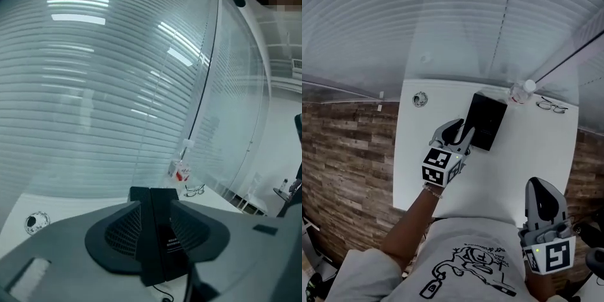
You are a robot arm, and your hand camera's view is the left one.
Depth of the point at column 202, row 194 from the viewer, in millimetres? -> 412 millimetres
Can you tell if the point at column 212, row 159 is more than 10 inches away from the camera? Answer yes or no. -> yes
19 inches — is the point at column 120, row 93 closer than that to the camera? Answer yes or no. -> yes
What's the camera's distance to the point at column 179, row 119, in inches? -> 12.6 inches
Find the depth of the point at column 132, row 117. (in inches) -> 9.9 inches
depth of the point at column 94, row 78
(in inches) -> 6.9 inches
